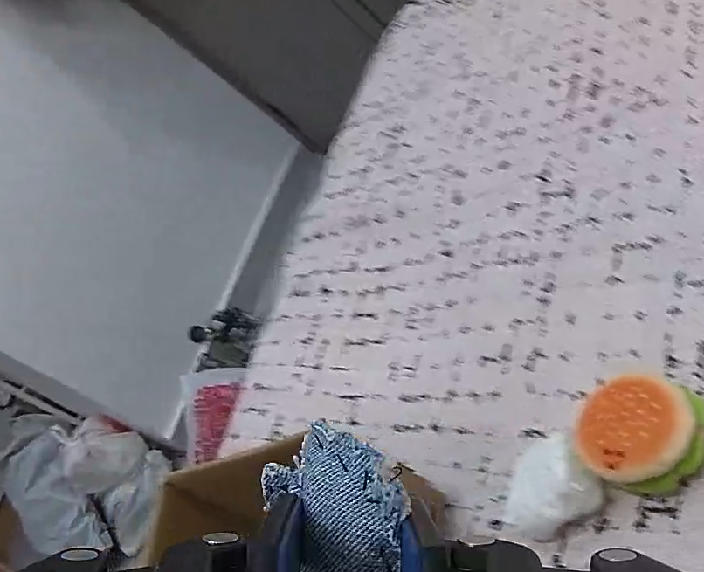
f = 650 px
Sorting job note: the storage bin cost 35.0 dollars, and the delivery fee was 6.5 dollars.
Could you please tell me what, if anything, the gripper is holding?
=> The gripper is holding a crumpled piece of frayed blue denim.
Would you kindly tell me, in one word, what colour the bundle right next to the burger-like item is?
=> White
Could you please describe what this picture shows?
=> A gripper's view shows a piece of blue denim above an open cardboard box, beside a pale surface with dark speckled markings that has a toy-like burger and a white bundle on it, with plastic bags and a pale wall to the left.
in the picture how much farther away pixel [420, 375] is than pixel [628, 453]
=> It's 16.5 cm deeper.
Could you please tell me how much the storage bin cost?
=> The storage bin cost 35.0 dollars.
